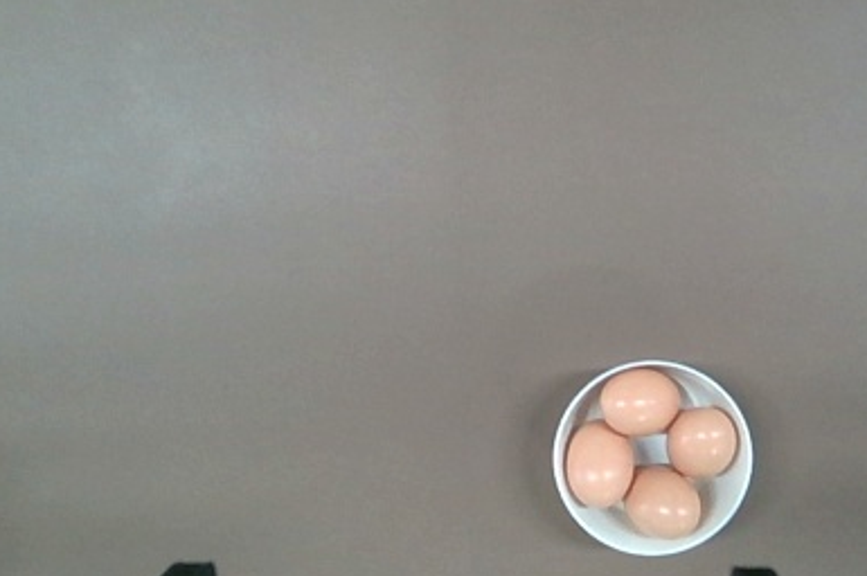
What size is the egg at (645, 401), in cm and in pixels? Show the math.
Actual span ≈ 4.8 cm
Edges: (600, 401), (678, 401)
Apparent span = 678 - 600 = 78 px
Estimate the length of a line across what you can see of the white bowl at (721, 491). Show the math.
Actual span ≈ 12.0 cm
Edges: (552, 457), (751, 457)
Apparent span = 751 - 552 = 199 px
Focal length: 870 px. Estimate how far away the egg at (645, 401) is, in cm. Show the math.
Distance from the camera = focal length · actual span / apparent span = 870 · 4.8 / 78 = 53.5 cm
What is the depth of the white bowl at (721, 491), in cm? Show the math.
Distance from the camera = focal length · actual span / apparent span = 870 · 12.0 / 199 = 52.5 cm
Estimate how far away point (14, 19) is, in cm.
56.5
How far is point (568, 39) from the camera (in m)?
0.553
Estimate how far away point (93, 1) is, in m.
0.562
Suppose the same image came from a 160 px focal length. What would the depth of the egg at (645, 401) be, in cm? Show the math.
Distance from the camera = focal length · actual span / apparent span = 160 · 4.8 / 78 = 9.8 cm
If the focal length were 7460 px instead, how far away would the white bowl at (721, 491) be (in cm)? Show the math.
Distance from the camera = focal length · actual span / apparent span = 7460 · 12.0 / 199 = 449.8 cm
